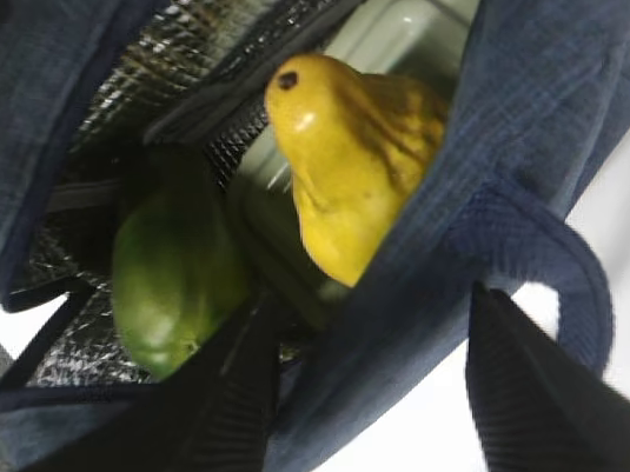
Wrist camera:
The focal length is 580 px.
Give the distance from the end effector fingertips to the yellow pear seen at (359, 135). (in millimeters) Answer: It measures 51 millimeters.
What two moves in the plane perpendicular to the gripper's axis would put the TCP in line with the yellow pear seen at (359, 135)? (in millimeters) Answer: Move the gripper 3 millimeters left and 31 millimeters up.
